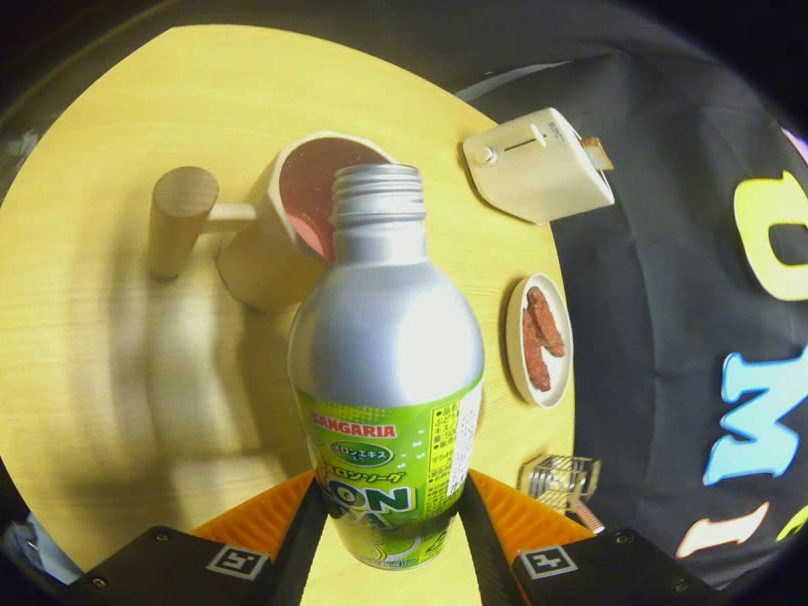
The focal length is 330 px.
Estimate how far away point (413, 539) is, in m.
0.115
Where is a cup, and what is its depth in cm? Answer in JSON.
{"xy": [291, 226], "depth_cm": 13.3}
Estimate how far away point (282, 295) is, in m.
0.196
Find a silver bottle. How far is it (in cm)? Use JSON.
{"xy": [386, 336], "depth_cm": 8.0}
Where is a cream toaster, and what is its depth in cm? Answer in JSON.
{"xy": [536, 166], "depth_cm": 33.3}
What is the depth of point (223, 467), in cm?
20.0
